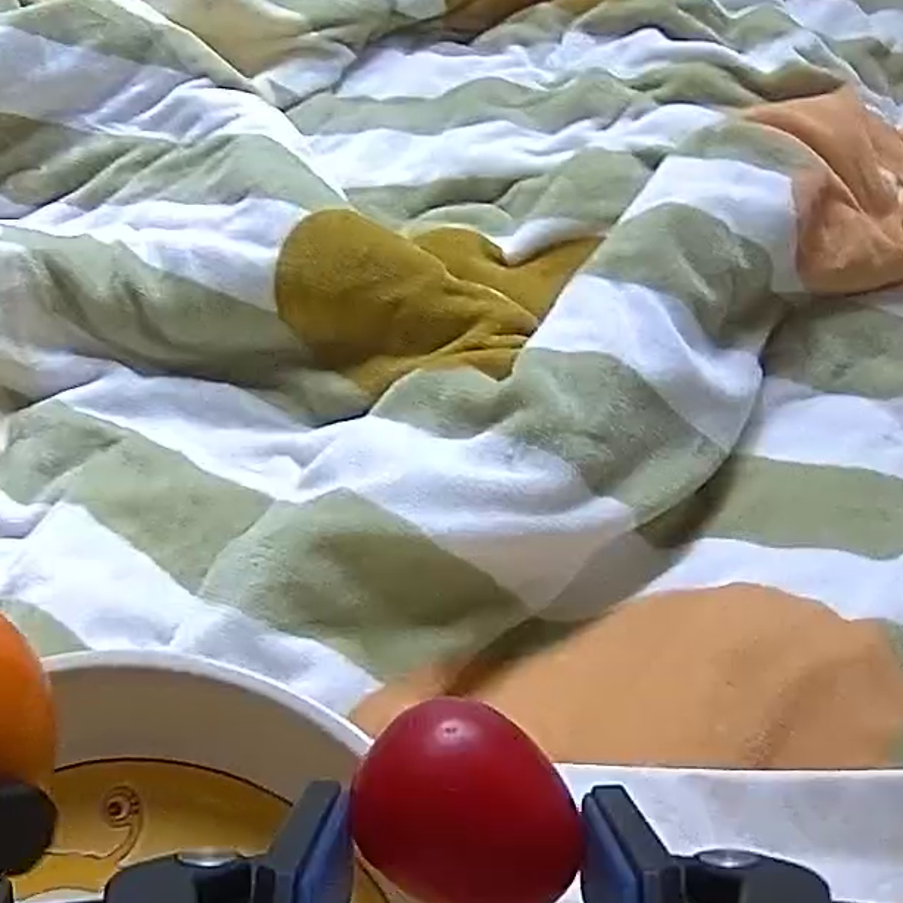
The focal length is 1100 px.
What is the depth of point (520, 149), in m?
0.753
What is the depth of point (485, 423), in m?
0.521
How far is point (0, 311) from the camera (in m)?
0.649
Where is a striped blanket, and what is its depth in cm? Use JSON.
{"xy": [373, 285], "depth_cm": 61.3}
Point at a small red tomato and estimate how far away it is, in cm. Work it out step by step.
Position in the image: (463, 810)
Edge pixels: (372, 744), (567, 884)
Size in the image = sqrt((567 - 372)**2 + (884 - 744)**2) = 240 px
True size ~ 3.2 cm
Depth = focal length * true size / size in the image = 1100 * 3.2 / 240 = 14.7 cm
